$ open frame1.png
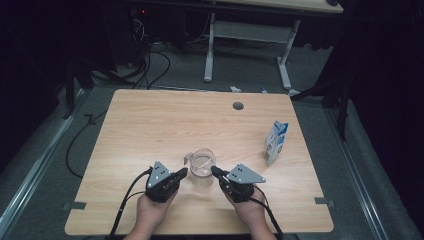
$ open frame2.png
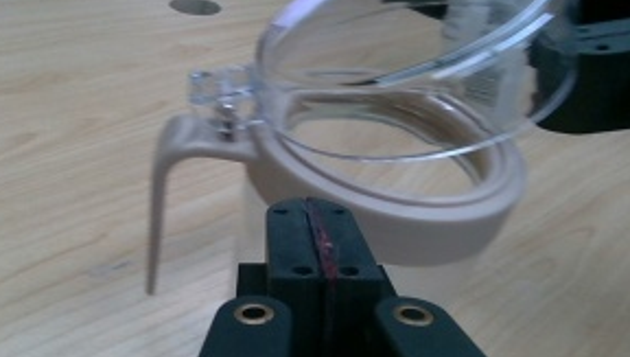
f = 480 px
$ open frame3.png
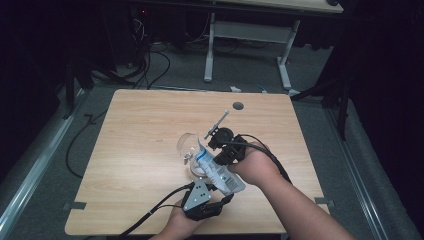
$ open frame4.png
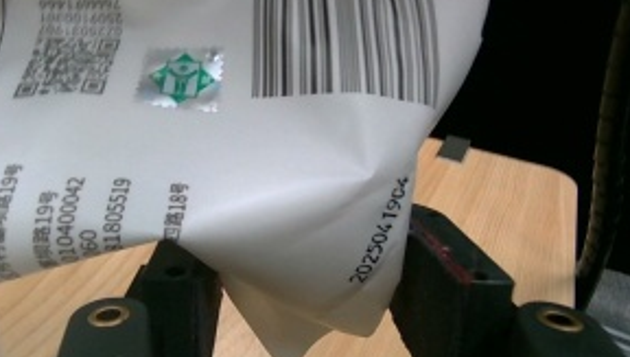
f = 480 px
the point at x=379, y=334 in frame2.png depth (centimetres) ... 7.3
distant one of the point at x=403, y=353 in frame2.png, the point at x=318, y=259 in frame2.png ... point at x=318, y=259 in frame2.png
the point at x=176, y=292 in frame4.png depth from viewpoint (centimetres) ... 7.3
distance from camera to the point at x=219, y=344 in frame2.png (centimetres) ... 6.4
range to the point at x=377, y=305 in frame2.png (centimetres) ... 7.8
